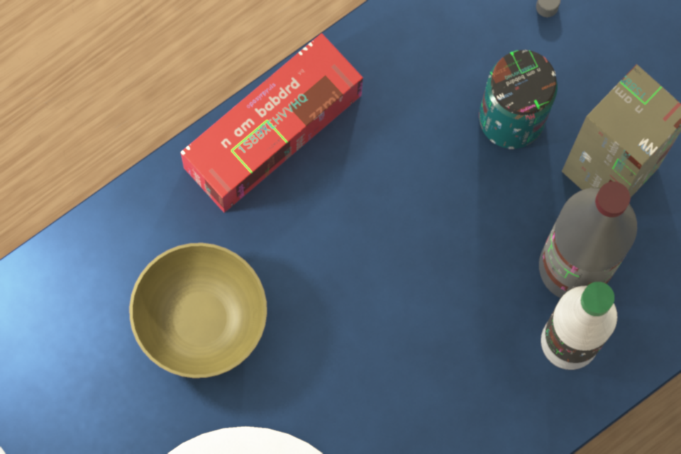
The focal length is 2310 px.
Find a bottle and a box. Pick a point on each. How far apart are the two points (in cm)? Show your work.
Bottle: pixel (579, 325), depth ~ 222.1 cm
Box: pixel (272, 123), depth ~ 236.7 cm
Offset across the image ~ 36.2 cm
Depth offset = 236.7 - 222.1 = 14.6 cm
Total distance = sqrt(offset across the image**2 + depth offset**2) = sqrt(36.2**2 + 14.6**2) = 39.0 cm
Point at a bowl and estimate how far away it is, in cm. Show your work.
Position in the image: (198, 310)
Edge pixels: (130, 310), (266, 310)
Apparent size = 266 - 130 = 136 px
Actual size ~ 13.8 cm
Depth = focal length * actual size / apparent size = 2310 * 13.8 / 136 = 234.4 cm
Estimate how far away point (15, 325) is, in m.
2.382
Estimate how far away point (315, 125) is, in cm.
239.8
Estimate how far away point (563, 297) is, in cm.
225.4
